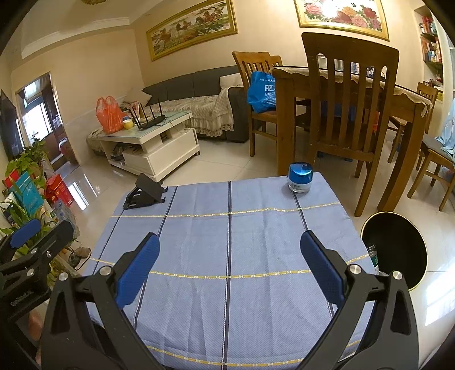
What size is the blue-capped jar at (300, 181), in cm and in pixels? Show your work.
True size: about 7.7 cm
Edges: (300, 162), (300, 193)
Size in pixels = 193 - 162 = 31 px
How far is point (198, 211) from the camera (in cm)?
41.8
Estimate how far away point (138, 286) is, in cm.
7.2
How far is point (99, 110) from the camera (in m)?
1.403
